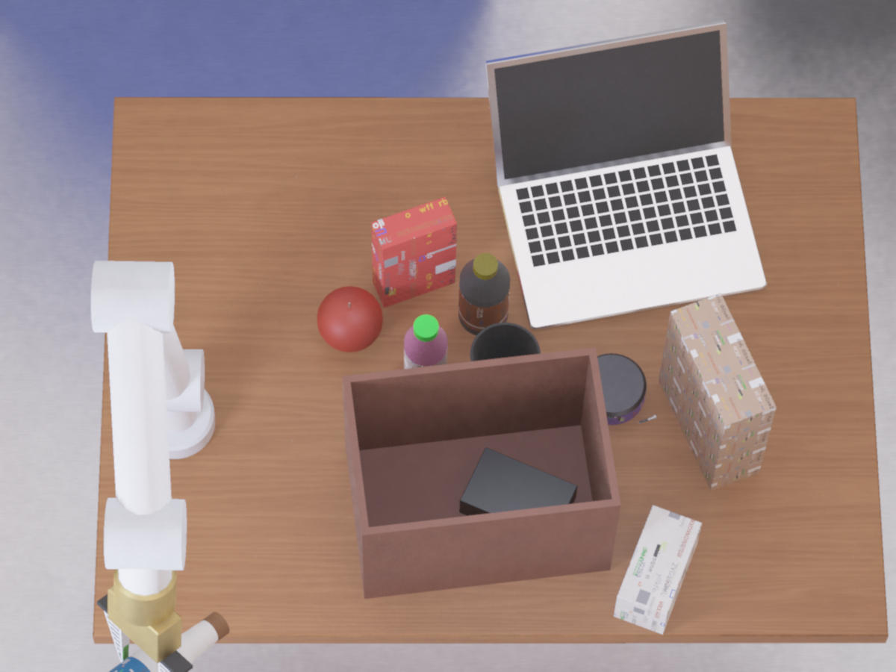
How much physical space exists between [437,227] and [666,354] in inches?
12.54

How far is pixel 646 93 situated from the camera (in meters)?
4.22

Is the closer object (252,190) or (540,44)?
(252,190)

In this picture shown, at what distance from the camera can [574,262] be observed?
4226 millimetres

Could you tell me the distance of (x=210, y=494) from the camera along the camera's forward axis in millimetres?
4107

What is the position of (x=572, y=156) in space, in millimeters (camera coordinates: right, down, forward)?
(158, -228, 4260)

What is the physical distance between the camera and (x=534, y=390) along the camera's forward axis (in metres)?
4.03

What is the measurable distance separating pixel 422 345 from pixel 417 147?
1.171ft

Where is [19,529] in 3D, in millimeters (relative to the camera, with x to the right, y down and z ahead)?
(-645, 291, 5063)

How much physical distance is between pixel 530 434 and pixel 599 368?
11.8 centimetres

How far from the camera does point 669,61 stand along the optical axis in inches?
165.36

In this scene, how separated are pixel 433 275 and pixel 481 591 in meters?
0.41

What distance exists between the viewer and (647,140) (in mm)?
4265

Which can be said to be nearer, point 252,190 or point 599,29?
point 252,190

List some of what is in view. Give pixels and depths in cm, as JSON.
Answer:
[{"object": "laptop", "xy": [621, 176], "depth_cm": 427.5}, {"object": "bottle", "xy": [483, 293], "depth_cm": 409.6}]

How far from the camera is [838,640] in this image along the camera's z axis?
13.315ft

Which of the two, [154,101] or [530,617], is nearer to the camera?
[530,617]

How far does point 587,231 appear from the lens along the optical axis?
4.24 meters
